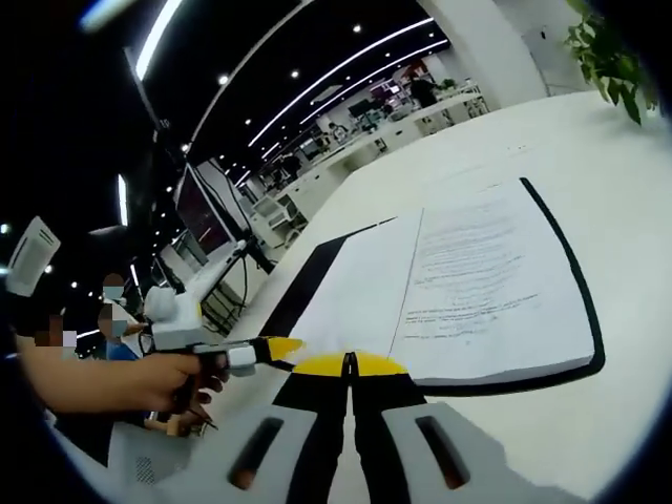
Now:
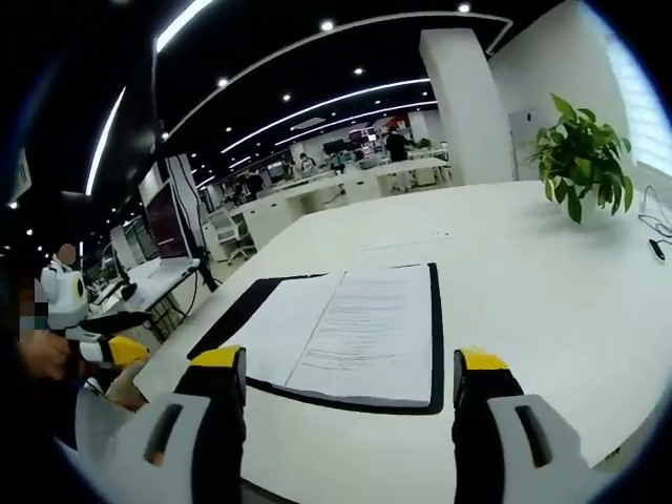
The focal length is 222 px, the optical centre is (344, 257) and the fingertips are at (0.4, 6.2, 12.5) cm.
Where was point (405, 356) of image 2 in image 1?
[548, 293]
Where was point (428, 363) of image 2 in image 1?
[580, 299]
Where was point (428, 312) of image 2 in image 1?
[550, 228]
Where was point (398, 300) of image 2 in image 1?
[505, 223]
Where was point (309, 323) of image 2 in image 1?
[399, 278]
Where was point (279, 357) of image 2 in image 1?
[371, 333]
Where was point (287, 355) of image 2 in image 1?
[378, 327]
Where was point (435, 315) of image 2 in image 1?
[558, 232]
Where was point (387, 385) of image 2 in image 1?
[539, 345]
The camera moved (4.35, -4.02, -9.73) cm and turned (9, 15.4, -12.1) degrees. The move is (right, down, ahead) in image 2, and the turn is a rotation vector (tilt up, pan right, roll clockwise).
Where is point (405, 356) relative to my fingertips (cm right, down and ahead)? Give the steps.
Match in image 1: (548, 293)
Lens distortion: too large to triangulate
Estimated depth ≈ 25.3 cm
Right of the camera ≈ 7.7 cm
Down from the camera ≈ 12.5 cm
Offset = (right, down, depth) − fingertips = (7.7, 12.5, 25.3) − (0.4, 6.2, 12.5) = (7.3, 6.3, 12.8) cm
Is that point where the fingertips would close? no
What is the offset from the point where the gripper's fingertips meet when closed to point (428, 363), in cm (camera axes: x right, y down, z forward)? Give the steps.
Match in image 1: (580, 299)
Lens distortion: too large to triangulate
Estimated depth ≈ 23.2 cm
Right of the camera ≈ 10.2 cm
Down from the camera ≈ 12.8 cm
Offset = (right, down, depth) − fingertips = (10.2, 12.8, 23.2) − (0.4, 6.2, 12.5) = (9.8, 6.6, 10.7) cm
Is that point where the fingertips would close? no
